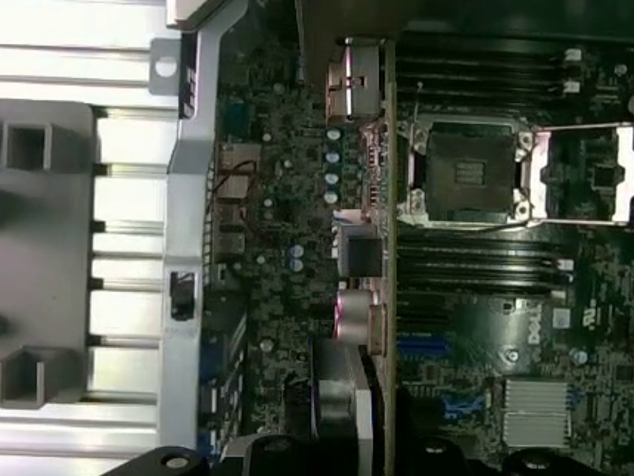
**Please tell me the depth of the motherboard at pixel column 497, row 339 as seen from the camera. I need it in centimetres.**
38.9

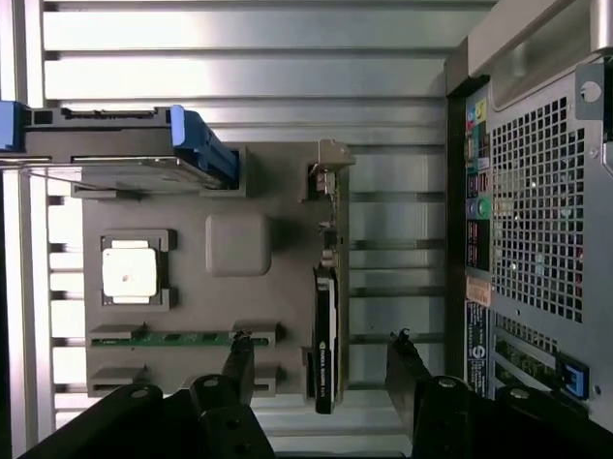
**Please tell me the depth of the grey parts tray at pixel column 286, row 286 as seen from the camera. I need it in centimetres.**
31.2

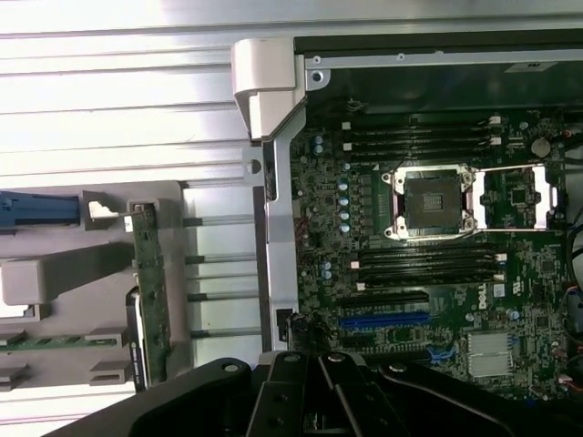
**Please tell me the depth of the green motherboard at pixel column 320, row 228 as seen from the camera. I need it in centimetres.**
36.0

